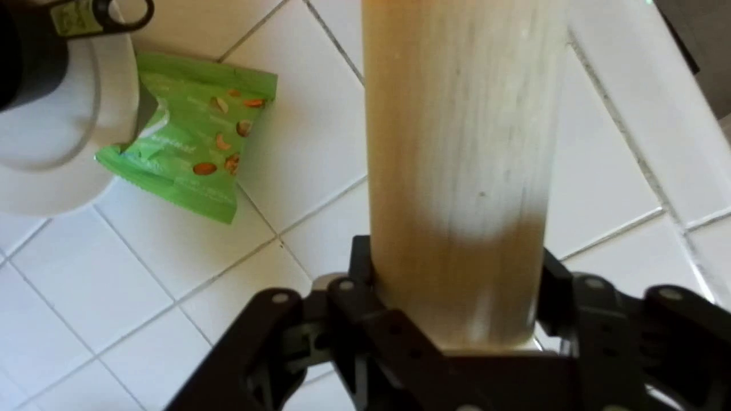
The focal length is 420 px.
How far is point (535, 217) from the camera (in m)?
0.123
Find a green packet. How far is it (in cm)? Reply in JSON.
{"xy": [179, 161], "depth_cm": 25.6}
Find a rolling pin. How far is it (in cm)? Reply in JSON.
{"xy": [463, 55], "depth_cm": 10.3}
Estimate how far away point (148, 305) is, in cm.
34.3
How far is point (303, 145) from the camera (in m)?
0.269
